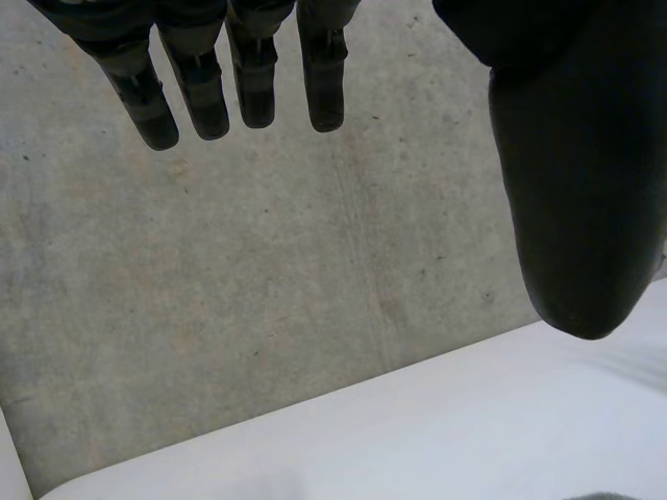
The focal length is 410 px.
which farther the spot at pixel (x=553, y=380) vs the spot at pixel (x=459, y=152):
spot at pixel (x=459, y=152)
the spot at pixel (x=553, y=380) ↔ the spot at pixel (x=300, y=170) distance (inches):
18.8
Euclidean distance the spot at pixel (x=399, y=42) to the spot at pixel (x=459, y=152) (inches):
8.3
